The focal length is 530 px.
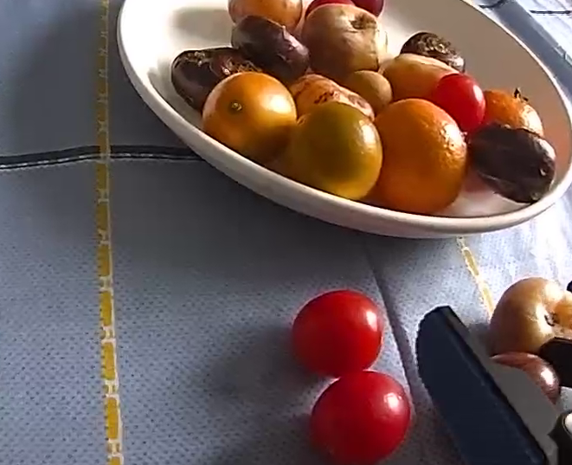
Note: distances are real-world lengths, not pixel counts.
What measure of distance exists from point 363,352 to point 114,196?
11.8 centimetres

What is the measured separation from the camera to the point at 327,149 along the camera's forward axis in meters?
0.186

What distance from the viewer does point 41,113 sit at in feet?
0.763

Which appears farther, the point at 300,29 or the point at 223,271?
the point at 300,29

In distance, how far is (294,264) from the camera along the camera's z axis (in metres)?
0.212

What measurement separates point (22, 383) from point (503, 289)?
200mm

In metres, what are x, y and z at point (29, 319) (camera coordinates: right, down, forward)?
(-0.089, 0.033, 0.171)

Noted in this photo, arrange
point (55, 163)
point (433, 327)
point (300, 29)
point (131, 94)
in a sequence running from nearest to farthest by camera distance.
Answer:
point (433, 327), point (55, 163), point (131, 94), point (300, 29)

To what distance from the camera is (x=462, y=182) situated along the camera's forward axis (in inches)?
8.08

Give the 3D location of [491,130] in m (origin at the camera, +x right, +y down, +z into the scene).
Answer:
(0.087, -0.040, 0.209)

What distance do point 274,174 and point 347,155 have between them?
2.7cm

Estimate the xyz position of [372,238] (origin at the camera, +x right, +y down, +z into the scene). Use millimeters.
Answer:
(37, 3, 228)

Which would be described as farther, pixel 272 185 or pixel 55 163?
pixel 55 163

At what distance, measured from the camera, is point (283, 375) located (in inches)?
7.15

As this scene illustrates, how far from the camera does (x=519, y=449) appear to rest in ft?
0.249

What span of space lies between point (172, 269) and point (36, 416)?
0.246ft

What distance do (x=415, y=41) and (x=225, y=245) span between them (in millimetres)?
173

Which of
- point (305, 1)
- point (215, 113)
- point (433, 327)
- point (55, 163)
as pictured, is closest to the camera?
point (433, 327)

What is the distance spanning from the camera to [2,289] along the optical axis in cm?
17.5

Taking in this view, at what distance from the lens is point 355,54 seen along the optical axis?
0.839ft

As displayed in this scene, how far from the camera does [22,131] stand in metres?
0.223

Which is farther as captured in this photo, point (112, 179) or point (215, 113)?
point (112, 179)

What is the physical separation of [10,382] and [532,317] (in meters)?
0.188
